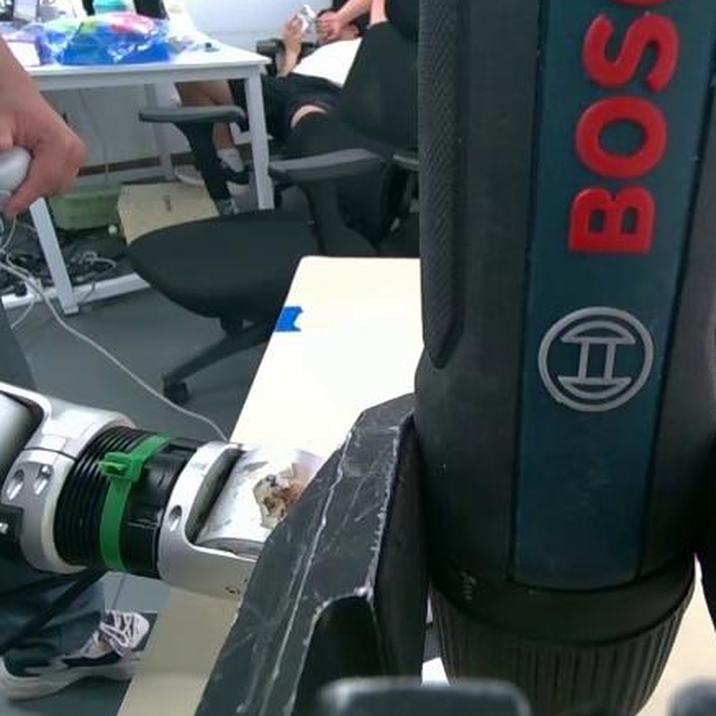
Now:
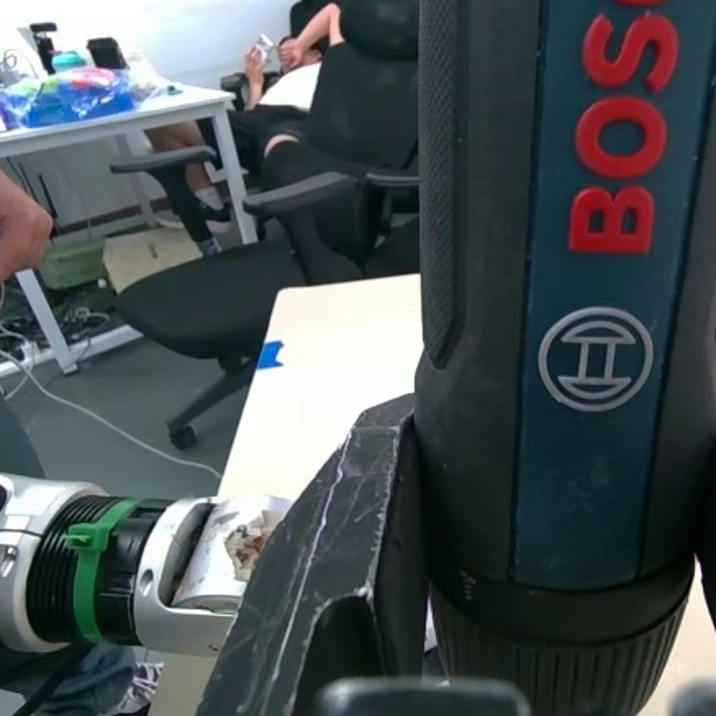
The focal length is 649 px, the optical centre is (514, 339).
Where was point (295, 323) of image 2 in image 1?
[315, 291]
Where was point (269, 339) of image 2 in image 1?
[289, 304]
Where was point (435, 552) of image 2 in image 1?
on the gripper
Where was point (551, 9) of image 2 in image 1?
on the gripper
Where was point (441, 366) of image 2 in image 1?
on the gripper
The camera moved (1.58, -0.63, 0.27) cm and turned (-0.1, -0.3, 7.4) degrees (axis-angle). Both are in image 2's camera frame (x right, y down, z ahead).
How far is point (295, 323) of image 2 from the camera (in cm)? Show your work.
In image 1: (315, 291)
Lens distortion: small
With the camera's turn undone = (315, 291) rotated by (0.1, 0.3, -7.4) degrees = (314, 316)
Parallax in x = 314 - 295 = 19 px
Pixels from centre = 314 - 514 = -200 px
Depth = (focal length * move right - pixels from centre * move ahead) / parallax = (649 * 1.58 - (-200) * 0.27) / 19 = (1025.42 - (-54)) / 19 = 1079.42 / 19 = 56.8 cm
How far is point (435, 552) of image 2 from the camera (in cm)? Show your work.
In image 1: it moves with the camera, so can't triangulate
Estimated depth ~ 8.2 cm
